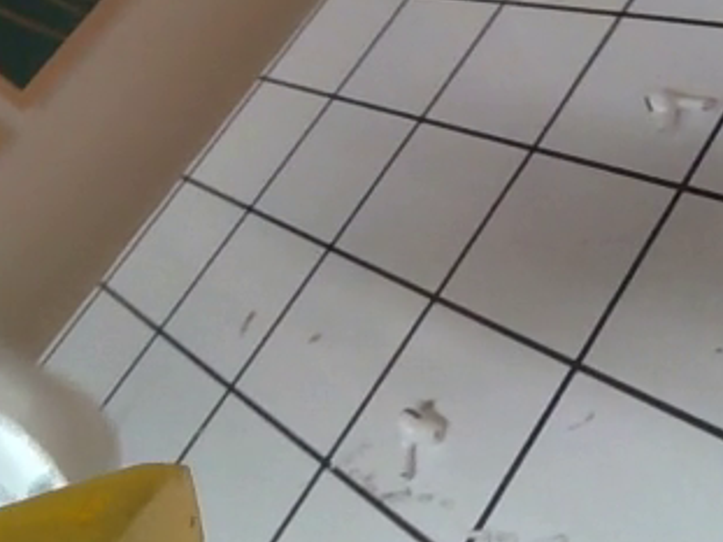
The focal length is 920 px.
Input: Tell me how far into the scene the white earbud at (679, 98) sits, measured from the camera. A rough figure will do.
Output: The white earbud at (679, 98) appears at a camera distance of 45 cm.
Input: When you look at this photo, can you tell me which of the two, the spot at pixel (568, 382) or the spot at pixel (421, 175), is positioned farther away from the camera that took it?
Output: Of the spot at pixel (568, 382) and the spot at pixel (421, 175), the more distant from the viewpoint is the spot at pixel (421, 175).
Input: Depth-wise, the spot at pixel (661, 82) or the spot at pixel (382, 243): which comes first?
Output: For the spot at pixel (661, 82) versus the spot at pixel (382, 243), closer to the camera is the spot at pixel (661, 82).
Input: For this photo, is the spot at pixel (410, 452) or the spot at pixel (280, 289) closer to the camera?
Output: Depth-wise, of the spot at pixel (410, 452) and the spot at pixel (280, 289), the nearer is the spot at pixel (410, 452).
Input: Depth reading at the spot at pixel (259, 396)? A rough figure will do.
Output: The range from the camera to the spot at pixel (259, 396) is 54 cm.
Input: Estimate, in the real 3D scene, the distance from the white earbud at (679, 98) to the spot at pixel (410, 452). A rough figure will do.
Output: The white earbud at (679, 98) and the spot at pixel (410, 452) sit about 22 cm from each other.
